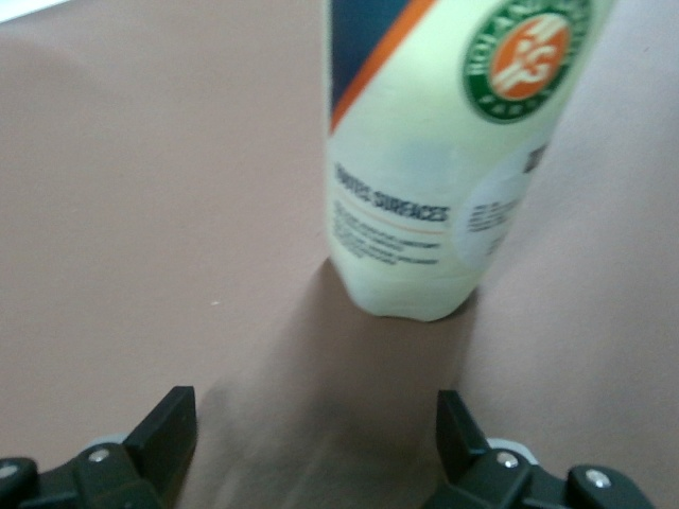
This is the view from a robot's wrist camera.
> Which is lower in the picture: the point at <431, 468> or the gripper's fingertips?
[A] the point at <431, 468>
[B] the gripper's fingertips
[A] the point at <431, 468>
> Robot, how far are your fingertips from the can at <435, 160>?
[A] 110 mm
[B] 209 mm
[A] 110 mm
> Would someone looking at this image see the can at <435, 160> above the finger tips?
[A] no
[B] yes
[B] yes
